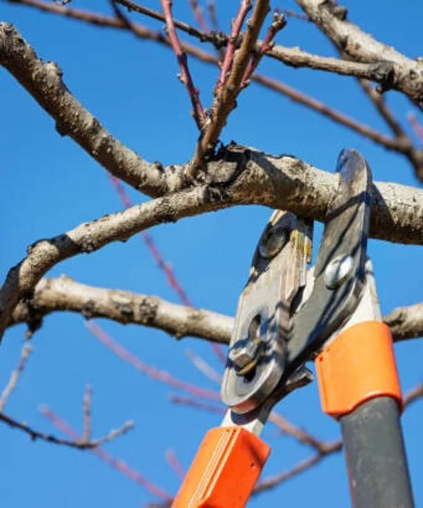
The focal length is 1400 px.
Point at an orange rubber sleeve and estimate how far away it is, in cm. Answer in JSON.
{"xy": [357, 369], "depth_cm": 68.2}
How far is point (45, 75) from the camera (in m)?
0.730
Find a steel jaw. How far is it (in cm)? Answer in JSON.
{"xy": [267, 313], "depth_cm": 76.0}
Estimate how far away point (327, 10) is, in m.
0.946
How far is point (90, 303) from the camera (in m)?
1.044
